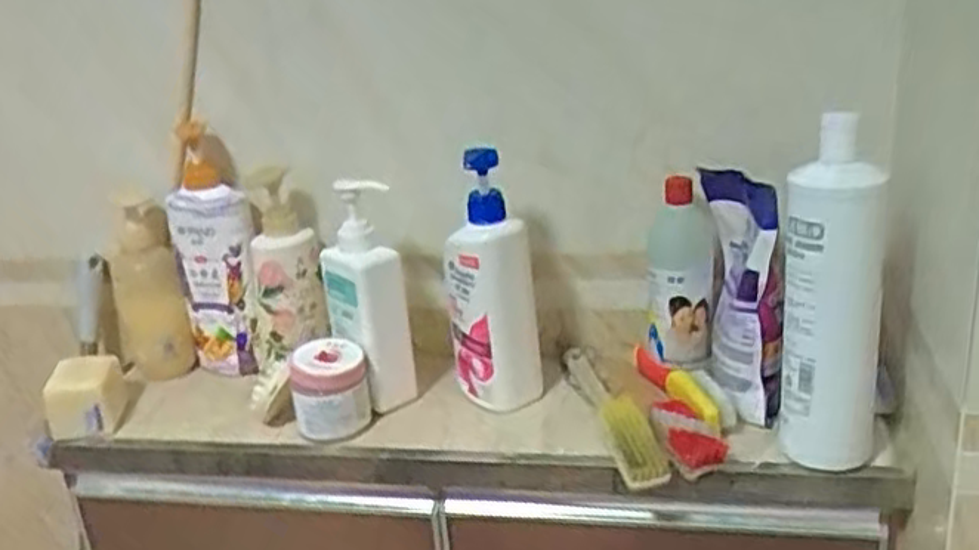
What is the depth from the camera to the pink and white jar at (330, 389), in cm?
86.2
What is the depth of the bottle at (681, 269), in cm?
87.4
